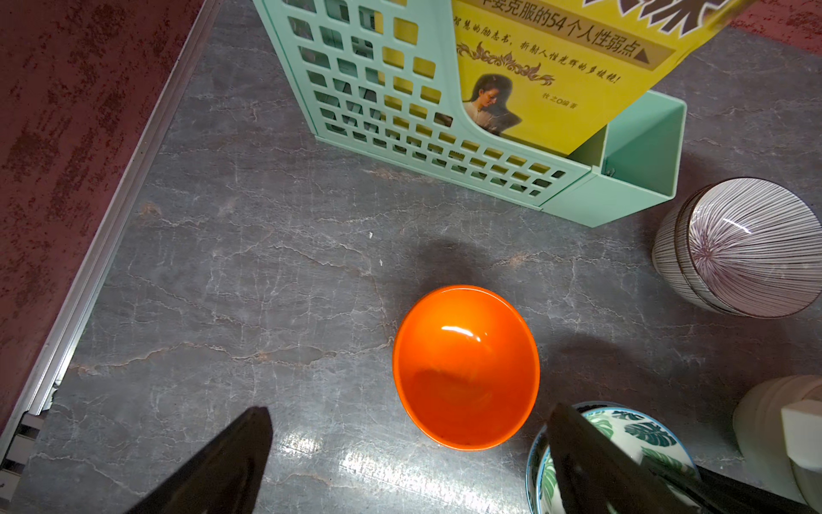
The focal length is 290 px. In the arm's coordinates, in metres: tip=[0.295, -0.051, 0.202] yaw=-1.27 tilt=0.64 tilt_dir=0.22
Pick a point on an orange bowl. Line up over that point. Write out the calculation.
Orange bowl: at (466, 357)
Spot straight below the gripper: (397, 356)
Error right in the image ≈ 0.063 m
Error up in the image ≈ -0.008 m
Image right, in the arm's axes = (cos(yaw), sin(yaw)) = (cos(-1.27), sin(-1.27)) = (0.296, -0.955)
Image up, in the arm's axes = (-sin(yaw), cos(yaw)) = (0.955, 0.296)
Move = error right × image right + error up × image up = 0.063 × (0.296, -0.955) + (-0.008) × (0.955, 0.296) = (0.011, -0.063) m
New position = tip + move = (0.295, -0.051) + (0.011, -0.063) = (0.306, -0.114) m
Length of the move = √(0.011² + (-0.063)²) = 0.064 m
Lined up already (within 0.02 m)? 0.064 ≥ 0.02, so no
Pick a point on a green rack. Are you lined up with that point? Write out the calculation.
Green rack: at (375, 82)
Spot straight below the gripper: (397, 356)
Error right in the image ≈ -0.018 m
Error up in the image ≈ 0.185 m
Image right, in the arm's axes = (cos(yaw), sin(yaw)) = (cos(-1.27), sin(-1.27)) = (0.296, -0.955)
Image up, in the arm's axes = (-sin(yaw), cos(yaw)) = (0.955, 0.296)
Move = error right × image right + error up × image up = -0.018 × (0.296, -0.955) + 0.185 × (0.955, 0.296) = (0.171, 0.072) m
New position = tip + move = (0.295, -0.051) + (0.171, 0.072) = (0.466, 0.021) m
Length of the move = √(0.171² + 0.072²) = 0.186 m
Lined up (within 0.02 m)? 0.186 ≥ 0.02, so no
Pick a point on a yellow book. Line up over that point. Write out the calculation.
Yellow book: at (558, 65)
Spot straight below the gripper: (397, 356)
Error right in the image ≈ 0.093 m
Error up in the image ≈ 0.167 m
Image right, in the arm's axes = (cos(yaw), sin(yaw)) = (cos(-1.27), sin(-1.27)) = (0.296, -0.955)
Image up, in the arm's axes = (-sin(yaw), cos(yaw)) = (0.955, 0.296)
Move = error right × image right + error up × image up = 0.093 × (0.296, -0.955) + 0.167 × (0.955, 0.296) = (0.187, -0.039) m
New position = tip + move = (0.295, -0.051) + (0.187, -0.039) = (0.482, -0.090) m
Length of the move = √(0.187² + (-0.039)²) = 0.191 m
Lined up already (within 0.02 m)? 0.191 ≥ 0.02, so no
